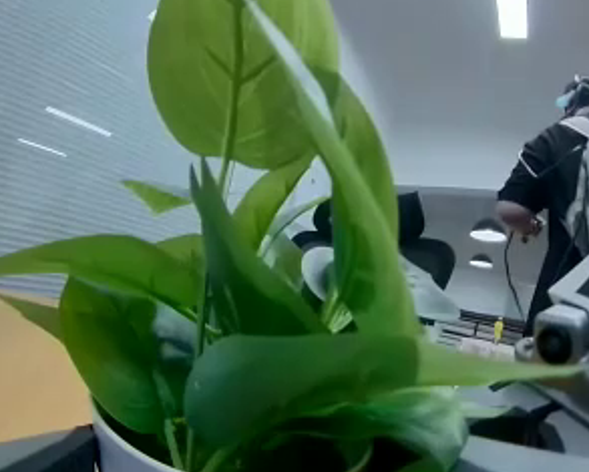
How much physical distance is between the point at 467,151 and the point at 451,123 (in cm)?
37.4

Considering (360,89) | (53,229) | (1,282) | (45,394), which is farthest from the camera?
(360,89)

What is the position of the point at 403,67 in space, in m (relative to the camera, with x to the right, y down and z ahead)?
(1.233, -1.879, 3.232)

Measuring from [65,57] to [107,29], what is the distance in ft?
0.66

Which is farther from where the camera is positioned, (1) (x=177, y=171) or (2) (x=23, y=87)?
(1) (x=177, y=171)

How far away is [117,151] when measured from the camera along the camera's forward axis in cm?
90.6

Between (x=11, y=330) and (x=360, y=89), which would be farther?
(x=360, y=89)

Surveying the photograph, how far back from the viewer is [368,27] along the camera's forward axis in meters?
2.72

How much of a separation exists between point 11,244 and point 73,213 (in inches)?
8.26

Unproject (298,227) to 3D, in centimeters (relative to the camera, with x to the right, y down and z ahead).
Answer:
(2.7, -5.2, 193.9)

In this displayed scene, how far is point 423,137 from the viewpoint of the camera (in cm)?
332.8

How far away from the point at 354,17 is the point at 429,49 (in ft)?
2.96

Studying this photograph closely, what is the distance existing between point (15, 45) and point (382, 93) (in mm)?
3385

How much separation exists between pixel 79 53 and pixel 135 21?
27.4cm

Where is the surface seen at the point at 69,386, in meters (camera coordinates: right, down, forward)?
(-0.227, 0.151, 0.231)

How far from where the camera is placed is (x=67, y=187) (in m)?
0.76

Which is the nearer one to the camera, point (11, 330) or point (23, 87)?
point (11, 330)

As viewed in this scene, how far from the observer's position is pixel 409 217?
2.882 ft

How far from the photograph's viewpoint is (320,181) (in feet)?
7.02

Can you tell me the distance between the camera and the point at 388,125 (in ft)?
11.46

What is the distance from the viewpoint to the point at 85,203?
81.7 cm

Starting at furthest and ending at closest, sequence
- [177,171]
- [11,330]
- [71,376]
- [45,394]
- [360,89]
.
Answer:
[360,89] → [177,171] → [11,330] → [71,376] → [45,394]

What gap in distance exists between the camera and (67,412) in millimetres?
188
